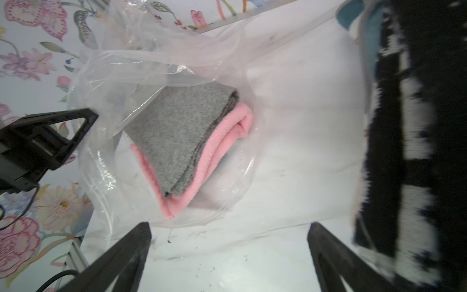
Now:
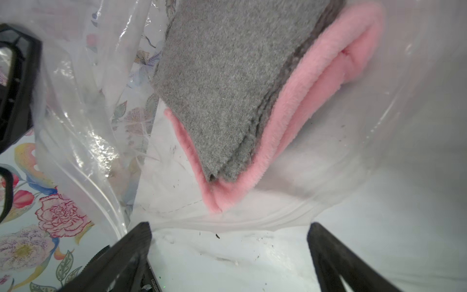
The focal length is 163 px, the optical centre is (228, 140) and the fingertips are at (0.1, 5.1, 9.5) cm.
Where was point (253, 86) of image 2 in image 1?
[192, 138]
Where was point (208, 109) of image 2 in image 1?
[165, 149]
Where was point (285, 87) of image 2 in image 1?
[208, 140]
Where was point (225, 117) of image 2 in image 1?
[176, 154]
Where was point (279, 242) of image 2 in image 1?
[209, 233]
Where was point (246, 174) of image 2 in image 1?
[188, 189]
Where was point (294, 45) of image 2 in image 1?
[212, 119]
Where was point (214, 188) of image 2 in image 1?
[168, 202]
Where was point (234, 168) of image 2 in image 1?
[181, 186]
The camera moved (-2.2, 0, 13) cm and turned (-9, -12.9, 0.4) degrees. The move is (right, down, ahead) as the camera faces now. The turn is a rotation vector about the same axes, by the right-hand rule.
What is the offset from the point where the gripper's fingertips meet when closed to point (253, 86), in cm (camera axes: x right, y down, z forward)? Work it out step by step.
In image 1: (192, 138)
Lens distortion: small, but non-square pixels can throw off triangulation
Estimated depth ≈ 16.4 cm
Right of the camera ≈ 2.5 cm
Down from the camera ≈ -5.0 cm
From the fingertips = (right, down, depth) - fingertips = (2.5, -5.0, 16.4) - (0.1, 5.1, 9.5) = (2.4, -10.1, 6.9) cm
Between the fingers? no
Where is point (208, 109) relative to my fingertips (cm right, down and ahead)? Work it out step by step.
In image 1: (165, 149)
Lens distortion: small, but non-square pixels can throw off triangulation
Estimated depth ≈ 20.4 cm
Right of the camera ≈ -2.5 cm
Down from the camera ≈ -3.5 cm
From the fingertips = (right, down, depth) - fingertips = (-2.5, -3.5, 20.4) - (0.1, 5.1, 9.5) = (-2.6, -8.6, 10.9) cm
Between the fingers? no
